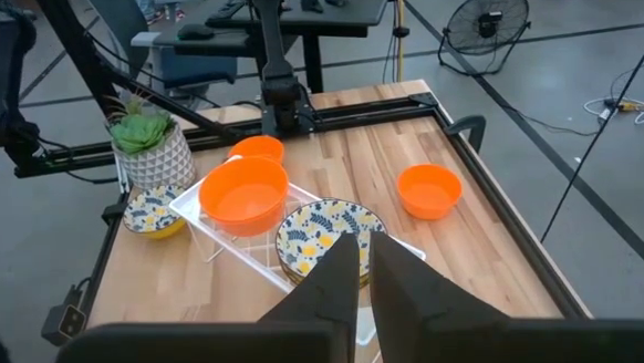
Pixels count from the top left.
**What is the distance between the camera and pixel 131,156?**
0.679 m

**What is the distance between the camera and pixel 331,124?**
0.886 m

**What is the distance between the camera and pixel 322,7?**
1.110 m

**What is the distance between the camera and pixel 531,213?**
1.746 m

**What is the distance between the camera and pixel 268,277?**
0.431 m

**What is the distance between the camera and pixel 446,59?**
2.949 m

